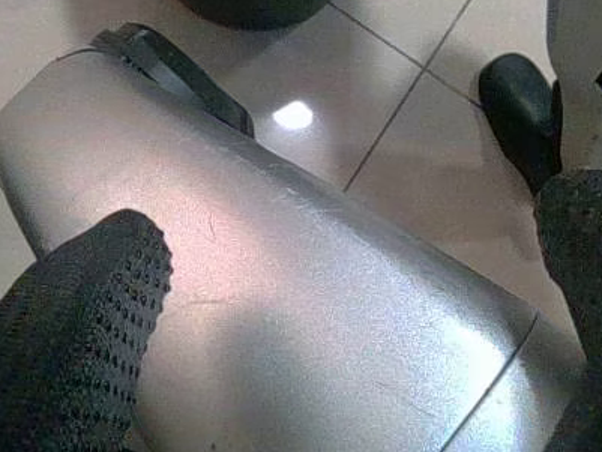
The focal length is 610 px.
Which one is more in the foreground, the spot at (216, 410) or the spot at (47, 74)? spot at (216, 410)
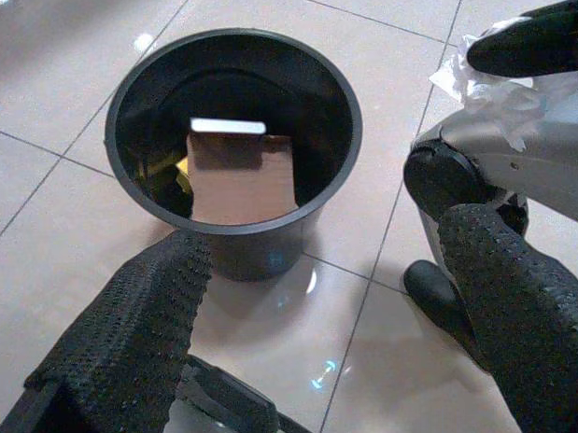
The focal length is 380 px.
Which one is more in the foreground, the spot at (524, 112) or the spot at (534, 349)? spot at (534, 349)
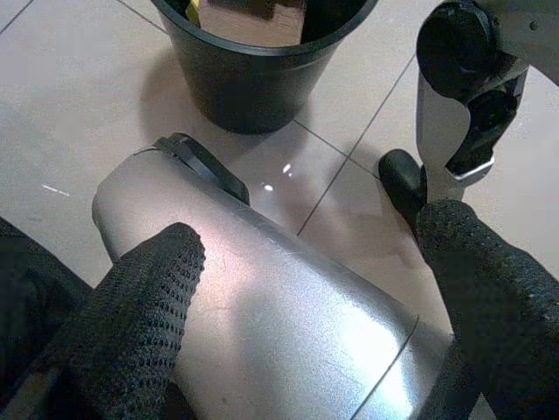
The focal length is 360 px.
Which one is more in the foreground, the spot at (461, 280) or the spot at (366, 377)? spot at (461, 280)
